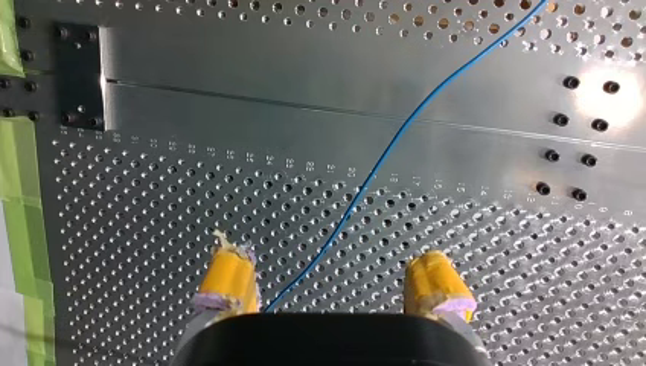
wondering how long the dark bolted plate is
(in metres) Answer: about 0.097 m
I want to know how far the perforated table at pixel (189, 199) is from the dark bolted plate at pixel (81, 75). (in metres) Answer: about 0.155 m
